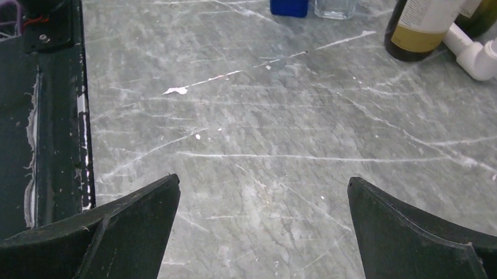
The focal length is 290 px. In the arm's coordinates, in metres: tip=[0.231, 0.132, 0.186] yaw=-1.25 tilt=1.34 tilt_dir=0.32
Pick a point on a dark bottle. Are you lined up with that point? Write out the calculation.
Dark bottle: at (477, 19)
Going straight down, the gripper lands at: (273, 240)
Gap right in the image ≈ 0.284 m
Gap up in the image ≈ 0.286 m
Image right, in the arm's axes = (cos(yaw), sin(yaw)) = (cos(-1.25), sin(-1.25)) = (0.315, -0.949)
Image up, in the arm's axes = (-sin(yaw), cos(yaw)) = (0.949, 0.315)
Move = gap right × image right + gap up × image up = 0.284 × (0.315, -0.949) + 0.286 × (0.949, 0.315) = (0.361, -0.179) m
New position = tip + move = (0.231, 0.132) + (0.361, -0.179) = (0.592, -0.047) m
Distance to move = √(0.361² + (-0.179)²) = 0.403 m
Lined up (within 0.02 m)? 0.403 ≥ 0.02, so no
